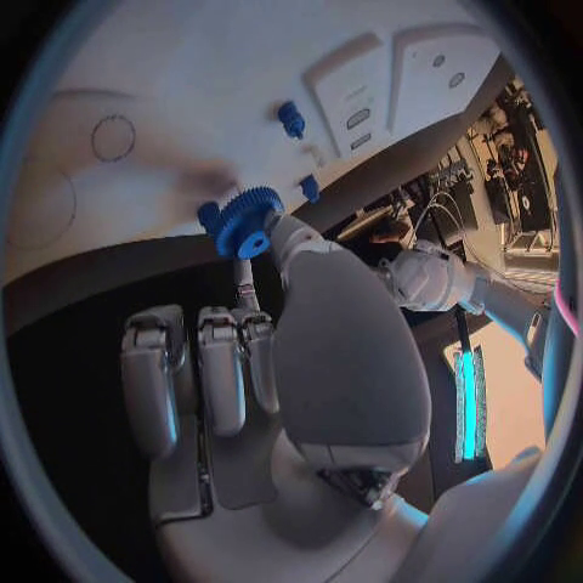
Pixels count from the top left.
Between the surface at (231, 167) and the surface at (170, 187), the one lying at greater depth is the surface at (231, 167).
Between the surface at (426, 340) and the surface at (411, 165), the one lying at greater depth is the surface at (426, 340).
Between the surface at (230, 145) and the surface at (218, 181), the one lying at greater depth is the surface at (218, 181).
The real-world distance between the surface at (411, 165) and the surface at (230, 145) is approximately 434 mm.
As far as I can tell, the surface at (272, 131) is 105 mm from the camera.
